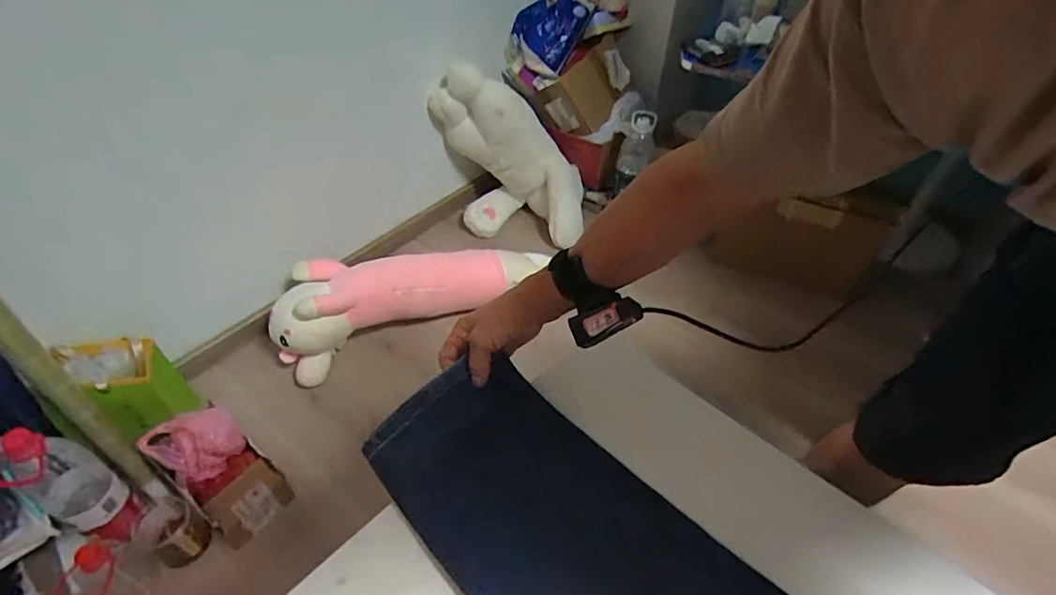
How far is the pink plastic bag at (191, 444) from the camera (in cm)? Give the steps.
Opposite edges: (156, 461), (232, 414)
Physical size ≈ 15.4 cm
Size in pixels = √((232 - 156)² + (461 - 414)²) = 89 px
Focal length ≈ 530 px
Depth = focal length × physical size / size in pixels = 530 × 15.4 / 89 = 91.7 cm
